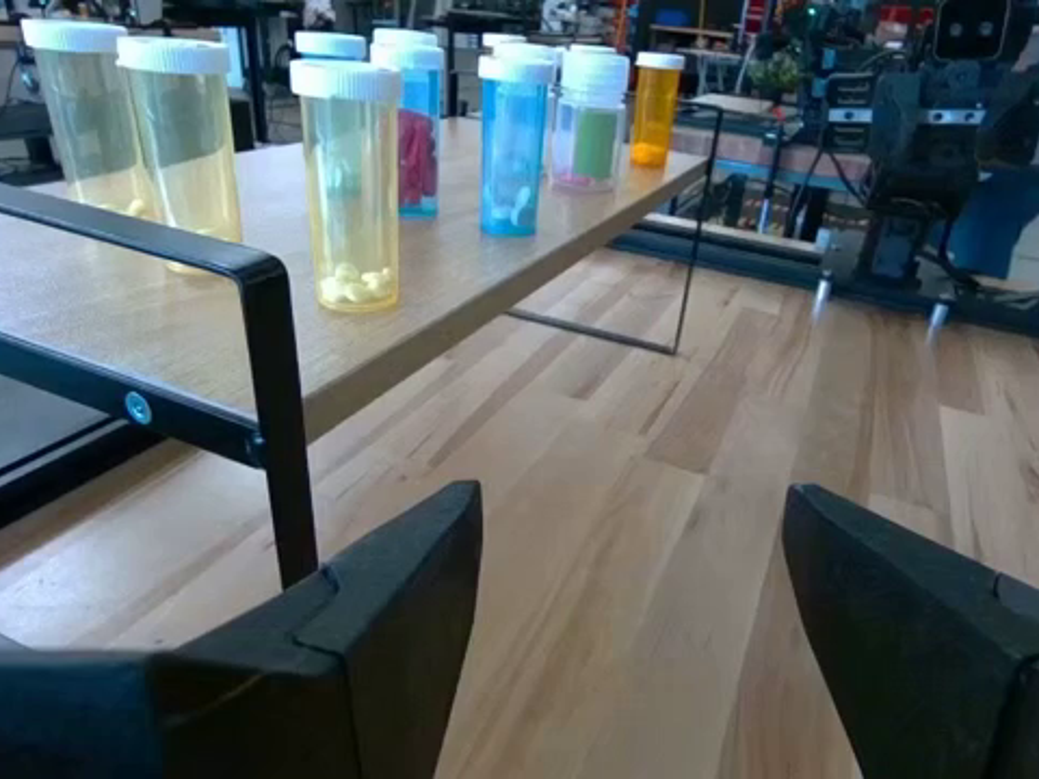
Seen from the camera, in which direction would pushing the white cap at [161, 55] sideways first bring it nearer to the translucent blue bottle at [518, 78]: left or right? right
If a background remover erased everything farther away than the nearer of the pale yellow bottle at [349, 89] and the translucent blue bottle at [518, 78], would the pale yellow bottle at [349, 89] be erased? no
If the image were rotated 90 degrees counterclockwise, would the white cap at [161, 55] be below or above the pale yellow bottle at [349, 89]? below
Sweeping the translucent blue bottle at [518, 78] closer to the pale yellow bottle at [349, 89]: fingers go on which side of the translucent blue bottle at [518, 78], left or right, in the camera view? right
Under the convention that brightness falls off with distance from the lens in a depth image, which object shows up more dimly, the pale yellow bottle at [349, 89] or the translucent blue bottle at [518, 78]? the translucent blue bottle
